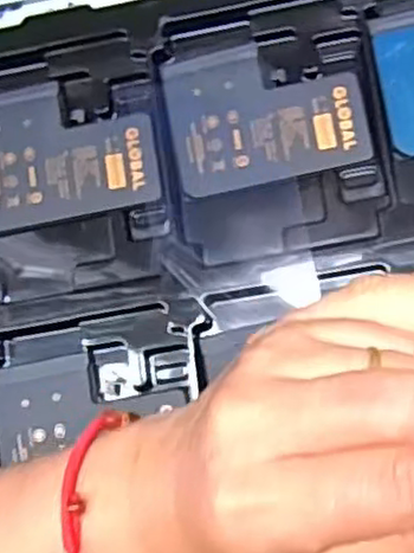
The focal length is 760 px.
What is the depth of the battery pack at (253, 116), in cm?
35.4
